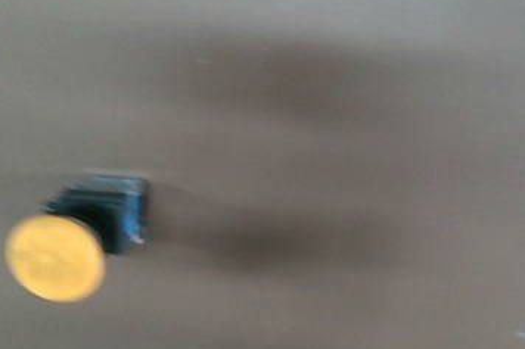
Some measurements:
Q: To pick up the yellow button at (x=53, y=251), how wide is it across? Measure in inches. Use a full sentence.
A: To fit around the yellow button at (x=53, y=251), the fingers should spread 1.6 inches.
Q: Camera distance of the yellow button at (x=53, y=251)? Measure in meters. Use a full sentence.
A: The yellow button at (x=53, y=251) is at a depth of 0.236 meters.
